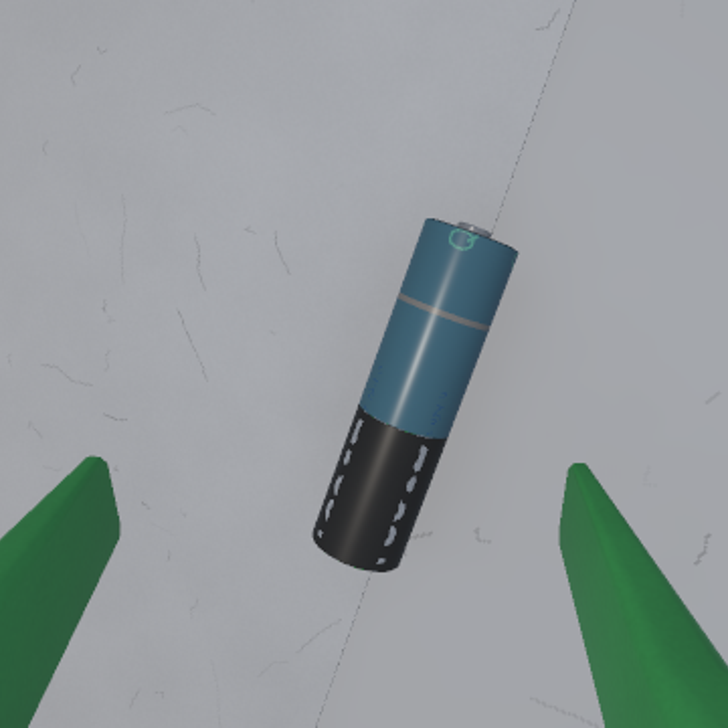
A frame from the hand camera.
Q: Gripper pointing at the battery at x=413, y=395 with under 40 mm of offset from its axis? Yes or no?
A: yes
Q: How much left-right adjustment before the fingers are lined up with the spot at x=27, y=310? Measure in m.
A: 0.075 m to the left, more or less.
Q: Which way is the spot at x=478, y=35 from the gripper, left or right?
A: Right, judging by the image.
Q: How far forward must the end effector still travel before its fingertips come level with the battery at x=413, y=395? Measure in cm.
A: 1.4 cm or so.
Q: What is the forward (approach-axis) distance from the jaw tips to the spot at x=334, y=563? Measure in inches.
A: About 0.8 in, forward only.
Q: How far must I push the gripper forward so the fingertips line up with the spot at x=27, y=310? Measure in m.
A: Roughly 0.055 m.
